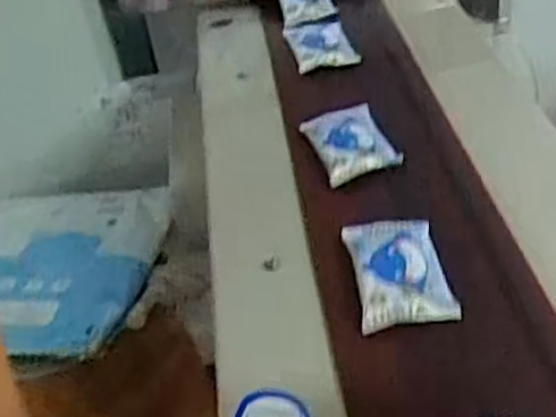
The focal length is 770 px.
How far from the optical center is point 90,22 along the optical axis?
1396 mm

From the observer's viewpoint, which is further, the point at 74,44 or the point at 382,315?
the point at 74,44

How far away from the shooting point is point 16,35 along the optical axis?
1455 millimetres

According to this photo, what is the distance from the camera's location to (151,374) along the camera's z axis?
1.292 metres

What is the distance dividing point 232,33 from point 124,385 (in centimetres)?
59.5

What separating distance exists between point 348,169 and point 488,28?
0.772m

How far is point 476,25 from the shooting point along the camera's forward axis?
148.7 cm

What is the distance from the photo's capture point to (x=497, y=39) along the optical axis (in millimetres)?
1511

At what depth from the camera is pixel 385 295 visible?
69.0 centimetres

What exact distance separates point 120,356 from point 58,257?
183 mm

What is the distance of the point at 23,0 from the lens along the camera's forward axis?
139.2 cm

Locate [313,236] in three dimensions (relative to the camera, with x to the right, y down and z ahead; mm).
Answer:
(36, 28, 784)

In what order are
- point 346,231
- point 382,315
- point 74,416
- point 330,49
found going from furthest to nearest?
point 74,416 > point 330,49 > point 346,231 > point 382,315

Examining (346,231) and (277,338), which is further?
(277,338)

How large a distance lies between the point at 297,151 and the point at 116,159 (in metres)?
0.702

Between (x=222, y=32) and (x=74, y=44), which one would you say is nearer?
(x=222, y=32)

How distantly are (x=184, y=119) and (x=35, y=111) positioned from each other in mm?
347

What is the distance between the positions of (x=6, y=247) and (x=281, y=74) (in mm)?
614

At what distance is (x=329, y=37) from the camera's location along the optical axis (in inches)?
45.76

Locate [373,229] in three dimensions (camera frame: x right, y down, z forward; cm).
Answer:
(9.7, 2.1, 77.9)

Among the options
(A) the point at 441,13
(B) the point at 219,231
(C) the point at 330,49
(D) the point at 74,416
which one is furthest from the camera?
(A) the point at 441,13

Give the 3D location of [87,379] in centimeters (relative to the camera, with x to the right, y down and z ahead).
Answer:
(-29.5, 26.8, 124.0)

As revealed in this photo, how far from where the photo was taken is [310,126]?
0.977 metres
